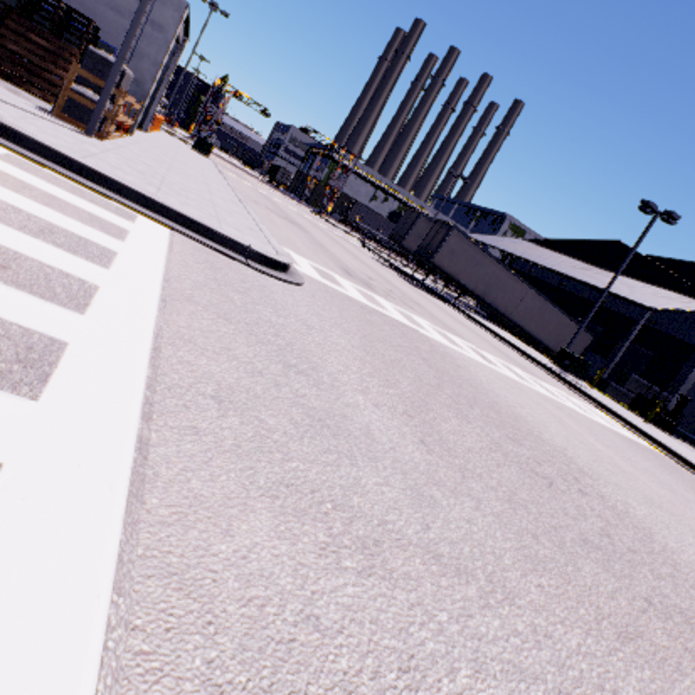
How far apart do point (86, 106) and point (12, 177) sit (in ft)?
24.5

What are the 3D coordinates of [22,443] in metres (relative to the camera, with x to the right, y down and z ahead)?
(-1.46, 0.43, 2.43)

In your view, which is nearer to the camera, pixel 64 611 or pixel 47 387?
pixel 64 611

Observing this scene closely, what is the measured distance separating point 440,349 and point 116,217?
7.80 m

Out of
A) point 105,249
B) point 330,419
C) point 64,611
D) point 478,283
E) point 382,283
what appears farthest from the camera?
point 478,283

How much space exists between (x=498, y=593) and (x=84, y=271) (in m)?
4.28

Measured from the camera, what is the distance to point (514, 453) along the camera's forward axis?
7140mm

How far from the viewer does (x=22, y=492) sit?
217cm

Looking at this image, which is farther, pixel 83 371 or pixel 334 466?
pixel 334 466

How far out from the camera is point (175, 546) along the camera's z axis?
2345 millimetres

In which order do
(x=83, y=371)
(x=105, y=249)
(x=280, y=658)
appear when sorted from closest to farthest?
(x=280, y=658), (x=83, y=371), (x=105, y=249)

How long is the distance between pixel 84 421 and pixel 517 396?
1096 centimetres

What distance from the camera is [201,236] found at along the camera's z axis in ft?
30.5

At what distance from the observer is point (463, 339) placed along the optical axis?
1843 cm

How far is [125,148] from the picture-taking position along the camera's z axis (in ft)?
46.6

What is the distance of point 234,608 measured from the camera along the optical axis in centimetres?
220

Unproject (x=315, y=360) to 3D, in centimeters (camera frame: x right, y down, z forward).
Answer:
(-36, 15, 619)

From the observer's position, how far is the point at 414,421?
19.9 ft

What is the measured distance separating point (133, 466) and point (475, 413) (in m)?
6.30

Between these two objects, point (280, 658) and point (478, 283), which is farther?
point (478, 283)

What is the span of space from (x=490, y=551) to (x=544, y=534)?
47.5 inches

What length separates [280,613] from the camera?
230 cm

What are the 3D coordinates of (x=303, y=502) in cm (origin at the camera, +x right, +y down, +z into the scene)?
(-26, 92, 323)
